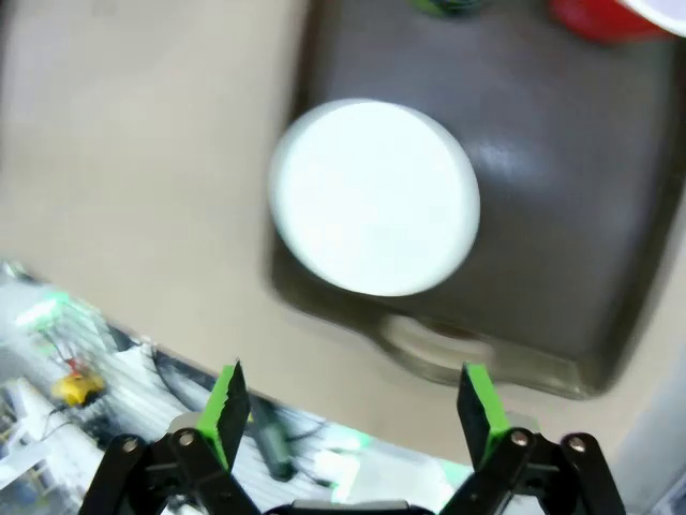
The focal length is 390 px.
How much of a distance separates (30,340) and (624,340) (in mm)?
974

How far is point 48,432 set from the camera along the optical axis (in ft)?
2.591

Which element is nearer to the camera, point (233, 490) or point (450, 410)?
point (233, 490)

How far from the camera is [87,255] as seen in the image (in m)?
0.391

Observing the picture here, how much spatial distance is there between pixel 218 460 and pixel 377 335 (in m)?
0.213

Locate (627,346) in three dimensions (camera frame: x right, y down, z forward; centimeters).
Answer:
(21.2, 6.1, 23.8)

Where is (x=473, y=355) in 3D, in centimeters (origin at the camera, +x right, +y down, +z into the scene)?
(9.8, 7.0, 29.0)

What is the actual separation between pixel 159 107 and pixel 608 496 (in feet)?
1.257

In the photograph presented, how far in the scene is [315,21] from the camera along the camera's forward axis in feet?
0.756

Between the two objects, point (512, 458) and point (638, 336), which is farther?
point (638, 336)

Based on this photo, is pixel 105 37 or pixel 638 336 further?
pixel 105 37

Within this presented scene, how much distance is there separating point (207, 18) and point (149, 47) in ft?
0.222

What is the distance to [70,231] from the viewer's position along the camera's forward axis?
387 mm

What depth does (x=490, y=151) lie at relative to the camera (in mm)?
245

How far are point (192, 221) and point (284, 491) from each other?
556mm

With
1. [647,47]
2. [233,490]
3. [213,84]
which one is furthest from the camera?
[213,84]

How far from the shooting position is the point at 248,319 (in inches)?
13.71

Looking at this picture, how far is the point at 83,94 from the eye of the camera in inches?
12.53

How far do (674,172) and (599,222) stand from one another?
0.073 meters

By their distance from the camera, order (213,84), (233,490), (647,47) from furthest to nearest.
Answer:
(213,84) → (647,47) → (233,490)

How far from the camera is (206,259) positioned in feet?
1.113

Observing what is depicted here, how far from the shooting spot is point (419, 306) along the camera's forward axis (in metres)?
0.295

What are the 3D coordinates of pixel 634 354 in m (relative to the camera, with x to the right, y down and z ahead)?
(0.217, 0.067, 0.234)
